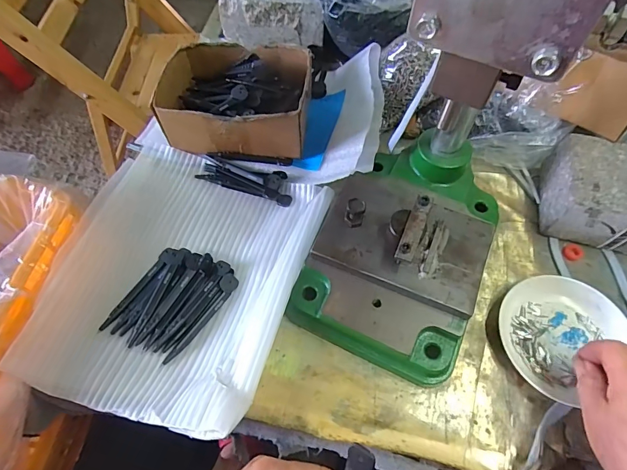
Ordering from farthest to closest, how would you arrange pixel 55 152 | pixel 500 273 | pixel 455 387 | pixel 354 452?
pixel 55 152, pixel 500 273, pixel 455 387, pixel 354 452

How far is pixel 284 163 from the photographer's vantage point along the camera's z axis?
45.6 centimetres

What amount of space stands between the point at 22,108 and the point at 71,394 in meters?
1.153

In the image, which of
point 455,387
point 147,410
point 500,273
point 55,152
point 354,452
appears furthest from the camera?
point 55,152

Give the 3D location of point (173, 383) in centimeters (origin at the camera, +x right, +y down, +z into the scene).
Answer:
(-11.8, 12.5, 33.7)

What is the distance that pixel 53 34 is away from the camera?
70.2 cm

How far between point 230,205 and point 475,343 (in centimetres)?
28.8

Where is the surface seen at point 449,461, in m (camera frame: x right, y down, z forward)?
(0.110, 0.183, 0.324)

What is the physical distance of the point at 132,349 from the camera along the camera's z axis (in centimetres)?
35.7

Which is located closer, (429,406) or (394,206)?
(429,406)

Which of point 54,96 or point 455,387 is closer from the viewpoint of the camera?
point 455,387

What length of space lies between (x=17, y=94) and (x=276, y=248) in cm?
117.9

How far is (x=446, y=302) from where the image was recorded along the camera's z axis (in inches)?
13.48

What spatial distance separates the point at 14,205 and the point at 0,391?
0.187 metres

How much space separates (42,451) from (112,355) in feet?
0.647

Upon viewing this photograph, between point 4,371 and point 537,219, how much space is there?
52.9 centimetres

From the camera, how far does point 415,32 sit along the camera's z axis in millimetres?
195

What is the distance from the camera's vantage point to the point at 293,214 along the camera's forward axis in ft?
1.410

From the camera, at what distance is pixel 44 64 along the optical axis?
692 mm

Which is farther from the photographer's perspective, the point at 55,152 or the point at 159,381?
the point at 55,152

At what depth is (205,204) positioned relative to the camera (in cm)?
44.3

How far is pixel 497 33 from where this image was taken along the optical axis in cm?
18.1

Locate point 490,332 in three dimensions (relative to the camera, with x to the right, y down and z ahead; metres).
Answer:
(0.168, 0.092, 0.381)
